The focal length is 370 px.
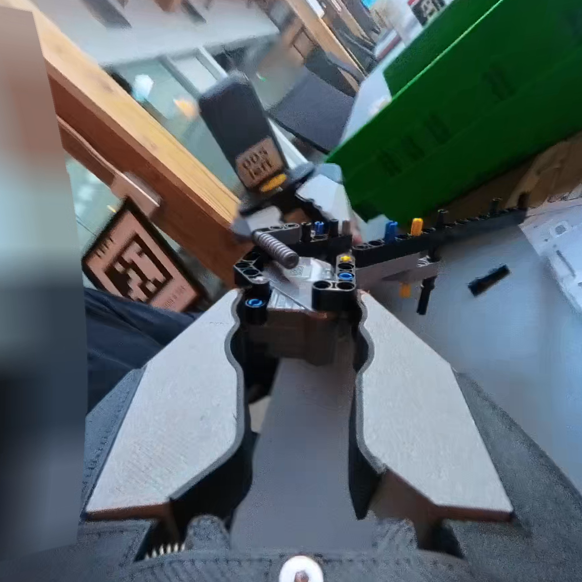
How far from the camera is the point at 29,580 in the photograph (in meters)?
0.049

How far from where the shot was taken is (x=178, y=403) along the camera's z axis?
0.267ft

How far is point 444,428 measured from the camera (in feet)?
0.244

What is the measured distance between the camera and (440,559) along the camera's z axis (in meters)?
0.048

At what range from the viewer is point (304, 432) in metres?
0.260

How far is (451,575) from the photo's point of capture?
46 mm

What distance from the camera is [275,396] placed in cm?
33.3

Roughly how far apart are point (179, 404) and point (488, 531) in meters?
0.064

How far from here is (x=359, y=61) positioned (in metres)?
5.123

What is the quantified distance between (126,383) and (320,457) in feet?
0.576

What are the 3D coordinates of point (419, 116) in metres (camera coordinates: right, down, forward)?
(0.096, -0.127, 0.287)

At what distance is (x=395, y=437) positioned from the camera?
7.2 cm

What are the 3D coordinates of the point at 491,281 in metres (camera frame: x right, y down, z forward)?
(0.123, -0.004, 0.224)

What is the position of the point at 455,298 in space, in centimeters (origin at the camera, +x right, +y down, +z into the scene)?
(10.7, 0.7, 23.8)

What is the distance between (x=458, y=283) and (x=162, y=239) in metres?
0.771
